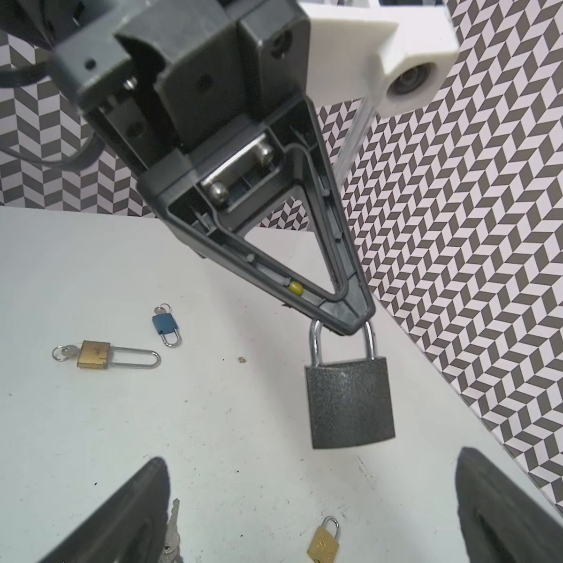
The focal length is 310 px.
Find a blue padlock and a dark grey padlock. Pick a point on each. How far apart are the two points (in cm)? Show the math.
Blue padlock: at (164, 323), depth ≈ 41.1 cm
Dark grey padlock: at (349, 395), depth ≈ 11.3 cm
Difference across the image ≈ 19.6 cm
Depth difference = 41.1 − 11.3 = 29.8 cm
Distance = √(difference across the image² + depth difference²) = √(19.6² + 29.8²) = 35.7 cm
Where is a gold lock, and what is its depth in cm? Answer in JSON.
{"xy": [324, 546], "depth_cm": 30.1}
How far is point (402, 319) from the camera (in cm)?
69.7
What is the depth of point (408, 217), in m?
0.674
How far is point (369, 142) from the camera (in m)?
0.740
